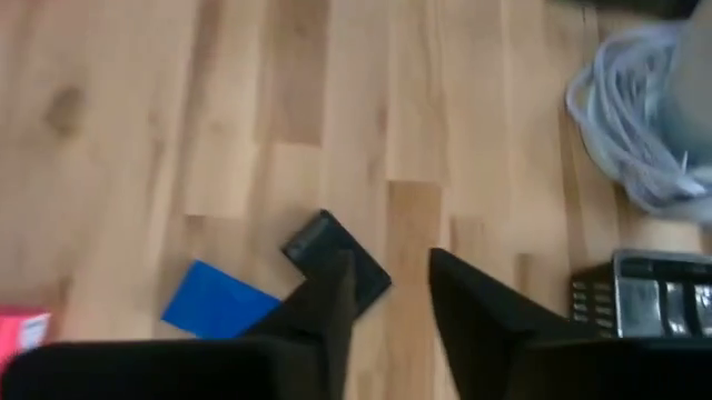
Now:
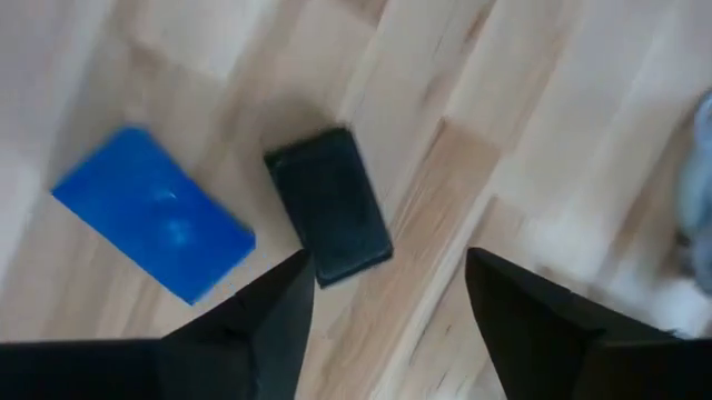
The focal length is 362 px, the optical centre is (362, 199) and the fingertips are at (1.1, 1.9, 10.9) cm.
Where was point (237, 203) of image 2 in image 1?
[274, 289]
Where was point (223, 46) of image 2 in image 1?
[235, 196]
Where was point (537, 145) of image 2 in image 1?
[464, 171]
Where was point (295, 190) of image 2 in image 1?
[307, 263]
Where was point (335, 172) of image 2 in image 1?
[328, 241]
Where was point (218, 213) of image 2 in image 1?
[263, 296]
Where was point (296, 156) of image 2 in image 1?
[299, 241]
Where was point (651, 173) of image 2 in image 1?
[563, 155]
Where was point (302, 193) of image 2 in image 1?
[312, 263]
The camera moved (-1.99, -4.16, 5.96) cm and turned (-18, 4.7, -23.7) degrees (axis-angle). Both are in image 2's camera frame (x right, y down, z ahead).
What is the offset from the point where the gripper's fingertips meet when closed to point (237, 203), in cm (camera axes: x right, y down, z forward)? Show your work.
Same point in image 1: (274, 289)
Lens distortion: small
With the camera's turn undone = (274, 289) rotated by (18, -4.7, 23.7) degrees = (238, 128)
Parallax in y = 128 - 203 = -75 px
Pixels from centre = 128 - 199 = -71 px
Depth = (focal length * move down - pixels from centre * move ahead) / parallax = (362 * (-4.16) - (-71) * 5.96) / (-75) = (-1505.92 - (-423.16)) / (-75) = -1082.76 / (-75) = 14.4 cm
Right of the camera = (x - centre x) * depth / focal length = (237 - 362) * 14.4 / 362 = -5.0 cm
Down from the camera = (y - centre y) * depth / focal length = (203 - 199) * 14.4 / 362 = 0.2 cm
From the fingertips = (right, down, depth) - fingertips = (-5.0, 0.2, 14.4) - (1.1, 1.9, 10.9) = (-6.1, -1.7, 3.5) cm
Would the fingertips close on that exact spot? no
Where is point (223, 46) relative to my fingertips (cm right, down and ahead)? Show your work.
Same point in image 1: (235, 196)
Lens distortion: small
With the camera's turn undone = (235, 196) rotated by (18, -4.7, 23.7) degrees = (228, 14)
Parallax in y = 14 - 46 = -32 px
Pixels from centre = 14 - 199 = -185 px
Depth = (focal length * move down - pixels from centre * move ahead) / parallax = (362 * (-4.16) - (-185) * 5.96) / (-32) = (-1505.92 - (-1102.6)) / (-32) = -403.32 / (-32) = 12.6 cm
Right of the camera = (x - centre x) * depth / focal length = (223 - 362) * 12.6 / 362 = -4.8 cm
Down from the camera = (y - centre y) * depth / focal length = (46 - 199) * 12.6 / 362 = -5.3 cm
From the fingertips = (right, down, depth) - fingertips = (-4.8, -5.3, 12.6) - (1.1, 1.9, 10.9) = (-5.9, -7.2, 1.7) cm
Would the fingertips close on that exact spot? no
